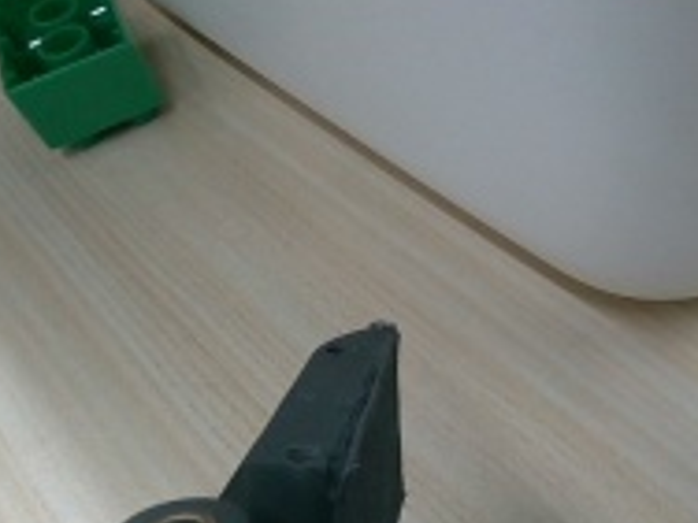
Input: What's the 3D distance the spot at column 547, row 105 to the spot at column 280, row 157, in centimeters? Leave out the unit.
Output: 10.4
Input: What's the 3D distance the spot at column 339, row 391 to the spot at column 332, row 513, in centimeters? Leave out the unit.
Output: 1.8
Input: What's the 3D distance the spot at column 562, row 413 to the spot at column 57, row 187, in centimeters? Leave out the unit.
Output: 14.5
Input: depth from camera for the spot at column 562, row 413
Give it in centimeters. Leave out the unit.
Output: 14.7
